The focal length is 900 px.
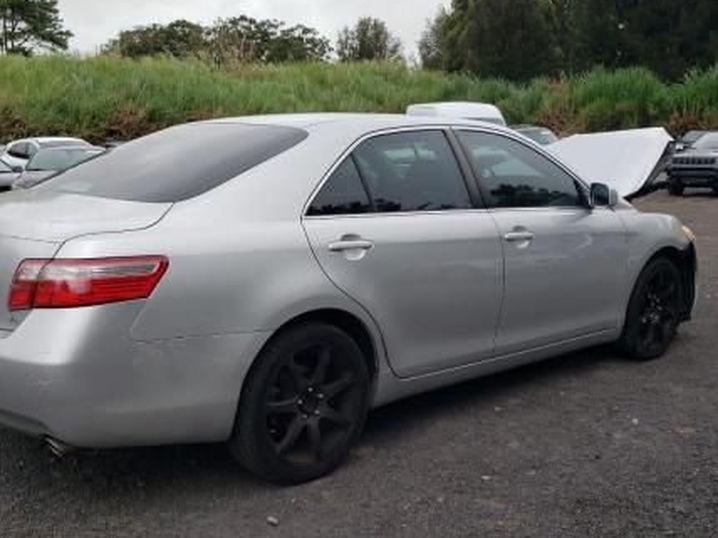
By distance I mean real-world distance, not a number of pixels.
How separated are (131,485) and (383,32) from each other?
72414mm

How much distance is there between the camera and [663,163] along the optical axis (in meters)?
6.81

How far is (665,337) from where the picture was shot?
228 inches

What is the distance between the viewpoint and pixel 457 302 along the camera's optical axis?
4.28 meters

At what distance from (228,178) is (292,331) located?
69 centimetres

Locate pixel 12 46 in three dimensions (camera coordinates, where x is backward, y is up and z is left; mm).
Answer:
(-69116, 17041, 26508)

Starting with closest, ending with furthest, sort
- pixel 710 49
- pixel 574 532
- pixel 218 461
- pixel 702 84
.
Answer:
pixel 574 532 → pixel 218 461 → pixel 702 84 → pixel 710 49

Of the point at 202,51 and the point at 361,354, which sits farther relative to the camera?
the point at 202,51

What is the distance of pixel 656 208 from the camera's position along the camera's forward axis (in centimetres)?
1847

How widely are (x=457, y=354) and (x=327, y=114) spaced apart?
1.36 meters

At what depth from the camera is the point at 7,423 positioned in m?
3.37

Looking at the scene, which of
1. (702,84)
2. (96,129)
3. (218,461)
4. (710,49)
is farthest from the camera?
(710,49)

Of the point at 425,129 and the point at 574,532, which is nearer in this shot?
the point at 574,532

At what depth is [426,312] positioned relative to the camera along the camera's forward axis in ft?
13.6

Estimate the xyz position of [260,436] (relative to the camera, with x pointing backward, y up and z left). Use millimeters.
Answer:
(-3545, -670, 392)

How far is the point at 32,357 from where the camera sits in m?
3.16

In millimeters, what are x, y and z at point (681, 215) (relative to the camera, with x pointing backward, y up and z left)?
(-16488, 972, -5888)

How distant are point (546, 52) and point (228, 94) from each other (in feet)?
77.0

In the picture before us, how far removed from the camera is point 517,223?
4.63 meters

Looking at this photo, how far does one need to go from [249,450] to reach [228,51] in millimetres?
33576

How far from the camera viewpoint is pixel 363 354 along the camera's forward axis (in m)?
3.95

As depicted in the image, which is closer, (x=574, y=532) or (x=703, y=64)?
(x=574, y=532)

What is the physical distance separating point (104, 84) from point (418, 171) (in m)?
26.3
